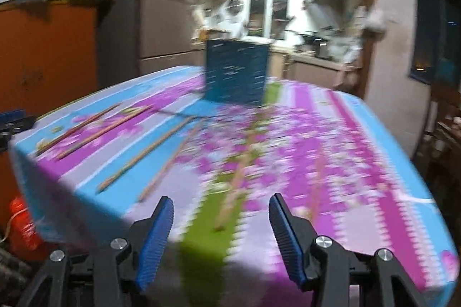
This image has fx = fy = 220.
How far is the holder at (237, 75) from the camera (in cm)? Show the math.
Actual size ≈ 13.6 cm
Opposite edges: (204, 68), (267, 75)
Apparent size = √((267 - 204)² + (75 - 68)²) = 63 px
Depth = focal length · actual size / apparent size = 220 · 13.6 / 63 = 47.5 cm
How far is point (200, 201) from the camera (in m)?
0.213
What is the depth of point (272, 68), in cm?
302.1
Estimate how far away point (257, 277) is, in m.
0.147
